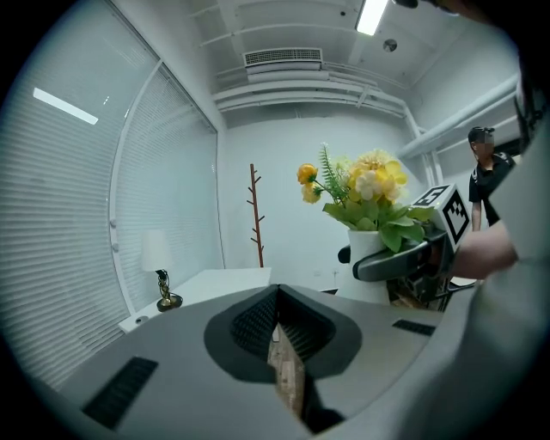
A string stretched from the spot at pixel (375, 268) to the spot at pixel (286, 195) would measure 152.7 cm.
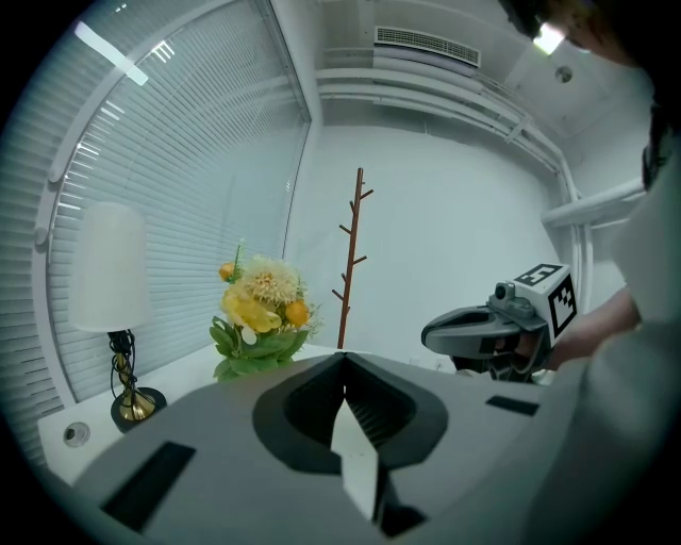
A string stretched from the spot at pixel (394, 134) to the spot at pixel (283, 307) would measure 187.1 cm.
